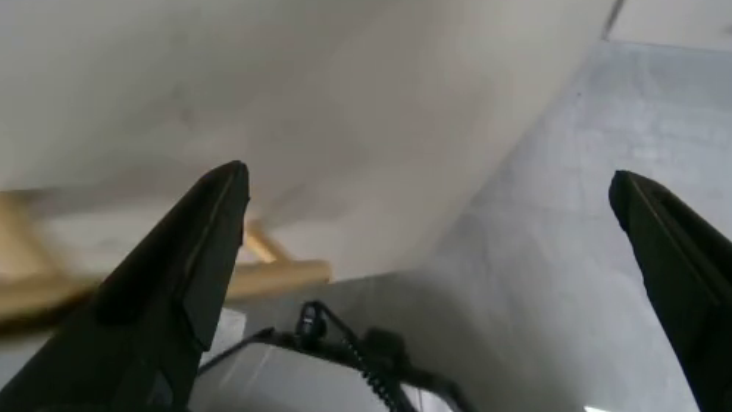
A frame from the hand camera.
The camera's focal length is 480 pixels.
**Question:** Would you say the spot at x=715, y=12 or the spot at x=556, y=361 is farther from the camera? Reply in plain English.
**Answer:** Seen from the camera, of the spot at x=715, y=12 and the spot at x=556, y=361 the further one is the spot at x=556, y=361.

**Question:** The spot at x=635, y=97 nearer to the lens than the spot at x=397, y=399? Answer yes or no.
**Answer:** no

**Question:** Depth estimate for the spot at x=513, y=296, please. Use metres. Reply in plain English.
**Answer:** The spot at x=513, y=296 sits 0.722 m from the camera.

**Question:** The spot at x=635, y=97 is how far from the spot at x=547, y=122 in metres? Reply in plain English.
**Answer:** The direct distance between the spot at x=547, y=122 and the spot at x=635, y=97 works out to 0.135 m.

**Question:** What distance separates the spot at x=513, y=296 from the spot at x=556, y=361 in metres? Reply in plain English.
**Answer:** The distance from the spot at x=513, y=296 to the spot at x=556, y=361 is 0.111 m.

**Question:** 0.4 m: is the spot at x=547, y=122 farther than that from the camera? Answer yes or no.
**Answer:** yes

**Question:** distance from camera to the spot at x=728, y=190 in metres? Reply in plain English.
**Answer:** From the lens, the spot at x=728, y=190 is about 0.654 m away.

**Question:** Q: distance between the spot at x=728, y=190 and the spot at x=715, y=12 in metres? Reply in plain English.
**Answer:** The Euclidean distance from the spot at x=728, y=190 to the spot at x=715, y=12 measures 0.275 m.

